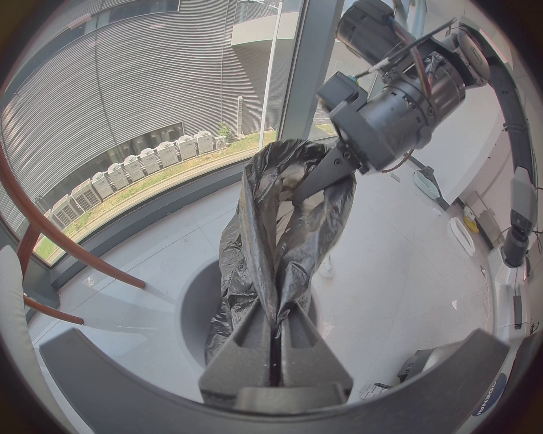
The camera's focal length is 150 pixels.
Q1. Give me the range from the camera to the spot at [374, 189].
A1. It's about 36.6 inches away.

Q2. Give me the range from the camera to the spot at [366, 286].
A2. It's about 18.7 inches away.

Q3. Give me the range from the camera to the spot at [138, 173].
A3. It's about 17.3 inches away.

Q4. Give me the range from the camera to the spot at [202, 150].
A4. It's about 23.3 inches away.

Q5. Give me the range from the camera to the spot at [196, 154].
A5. It's about 23.0 inches away.

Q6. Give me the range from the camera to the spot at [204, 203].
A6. It's about 24.4 inches away.

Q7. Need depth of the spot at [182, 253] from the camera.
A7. Around 18.2 inches.

